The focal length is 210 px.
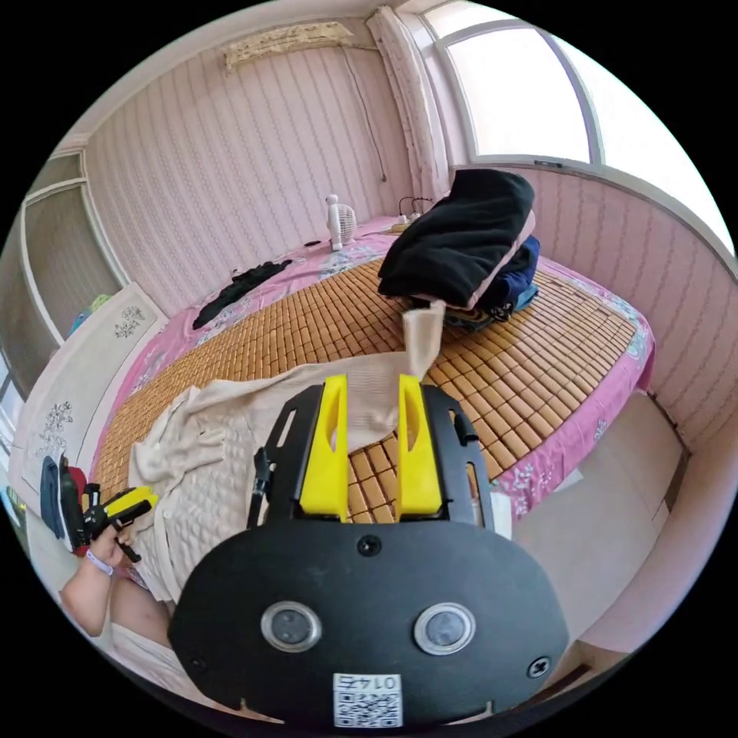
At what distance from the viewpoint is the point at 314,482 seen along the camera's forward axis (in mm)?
65

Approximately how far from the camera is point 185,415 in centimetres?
46.1

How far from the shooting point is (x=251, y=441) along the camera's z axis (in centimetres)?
34.7

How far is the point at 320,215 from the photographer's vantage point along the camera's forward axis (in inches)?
59.62

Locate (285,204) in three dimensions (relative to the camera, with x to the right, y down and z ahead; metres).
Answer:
(-0.671, -1.382, 1.354)

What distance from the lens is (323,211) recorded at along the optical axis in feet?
4.906

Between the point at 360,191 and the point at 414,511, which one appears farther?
the point at 360,191

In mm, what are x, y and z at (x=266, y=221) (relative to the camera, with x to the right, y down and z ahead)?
(-831, -1244, 1385)

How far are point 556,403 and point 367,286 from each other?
1.999 ft

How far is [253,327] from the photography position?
0.698 m

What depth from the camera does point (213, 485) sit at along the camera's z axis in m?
0.296

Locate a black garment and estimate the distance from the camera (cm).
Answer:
[237,288], 105.8 cm

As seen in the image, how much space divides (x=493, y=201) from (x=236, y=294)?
1248mm

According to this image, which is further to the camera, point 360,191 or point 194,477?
point 360,191

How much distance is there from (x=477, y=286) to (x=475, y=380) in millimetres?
149

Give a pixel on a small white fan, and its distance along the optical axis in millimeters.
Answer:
(338, 219), 984 millimeters

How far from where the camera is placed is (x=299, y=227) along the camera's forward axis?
152.2 cm

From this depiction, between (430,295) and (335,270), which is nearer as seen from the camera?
(430,295)

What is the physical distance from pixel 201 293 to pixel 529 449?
2251 millimetres

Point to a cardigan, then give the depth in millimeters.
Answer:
[231, 453], 329 millimeters

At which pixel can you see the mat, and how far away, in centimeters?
(538, 369), 30.3 centimeters
